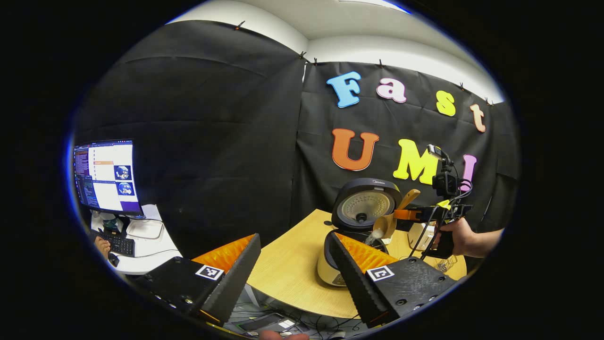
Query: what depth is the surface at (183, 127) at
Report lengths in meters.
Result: 0.506
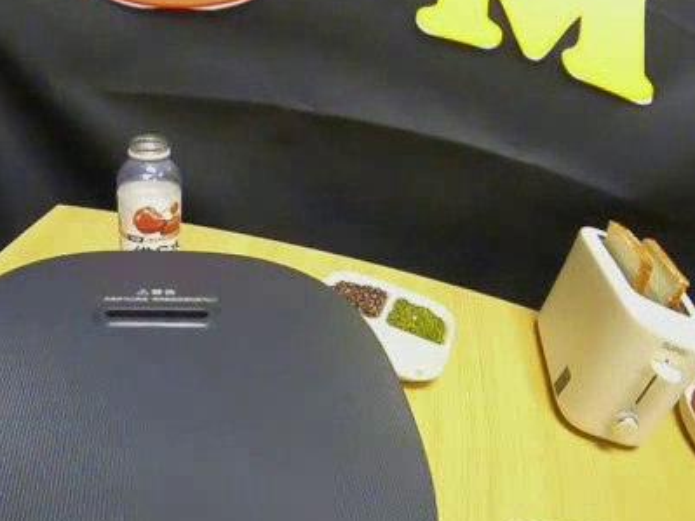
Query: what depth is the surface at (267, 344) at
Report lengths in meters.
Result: 0.224
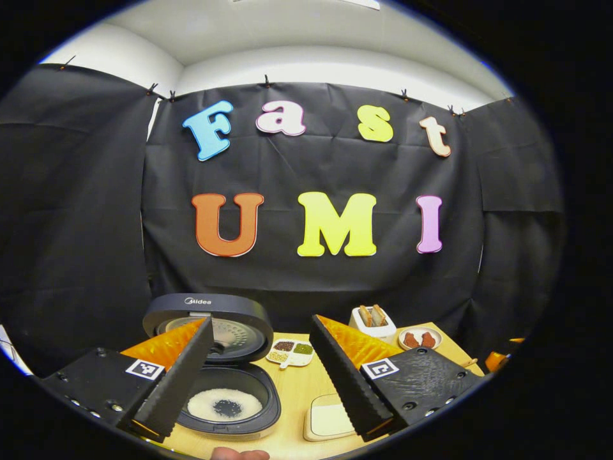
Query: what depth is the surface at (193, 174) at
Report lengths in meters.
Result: 0.789
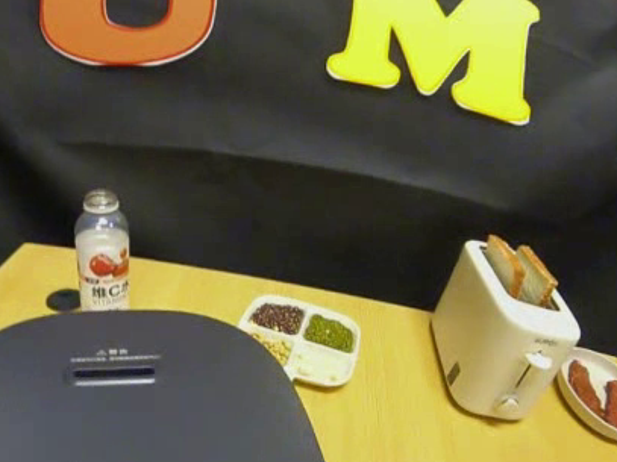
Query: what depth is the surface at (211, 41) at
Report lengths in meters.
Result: 0.691
